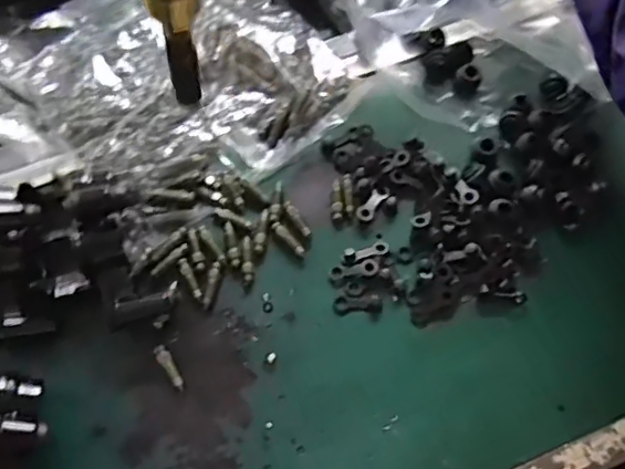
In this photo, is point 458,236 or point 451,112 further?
point 451,112

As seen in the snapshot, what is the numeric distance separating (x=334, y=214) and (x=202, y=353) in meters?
0.12

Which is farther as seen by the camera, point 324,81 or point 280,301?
point 324,81

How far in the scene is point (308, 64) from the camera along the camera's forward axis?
1.411ft

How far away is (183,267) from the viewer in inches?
15.01

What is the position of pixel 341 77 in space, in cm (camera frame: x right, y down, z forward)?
(2.0, -10.8, 43.0)

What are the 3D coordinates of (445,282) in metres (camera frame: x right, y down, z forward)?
(0.081, 0.029, 0.380)

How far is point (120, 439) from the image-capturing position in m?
0.35

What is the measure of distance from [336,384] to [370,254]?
0.267 ft

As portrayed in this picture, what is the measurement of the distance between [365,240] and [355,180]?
1.57 inches

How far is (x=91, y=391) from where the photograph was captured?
36.2 cm

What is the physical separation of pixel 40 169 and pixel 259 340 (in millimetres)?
178

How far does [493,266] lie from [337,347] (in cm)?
10.8

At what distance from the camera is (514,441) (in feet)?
1.16

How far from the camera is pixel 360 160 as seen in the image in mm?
408

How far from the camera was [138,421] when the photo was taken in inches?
14.05

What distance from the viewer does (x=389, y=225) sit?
40.1cm

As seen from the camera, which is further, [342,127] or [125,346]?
[342,127]

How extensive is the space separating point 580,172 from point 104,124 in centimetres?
30.9

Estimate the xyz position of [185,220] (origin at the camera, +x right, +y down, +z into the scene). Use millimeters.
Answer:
(-80, -9, 392)

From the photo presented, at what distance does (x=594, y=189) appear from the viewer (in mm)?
394
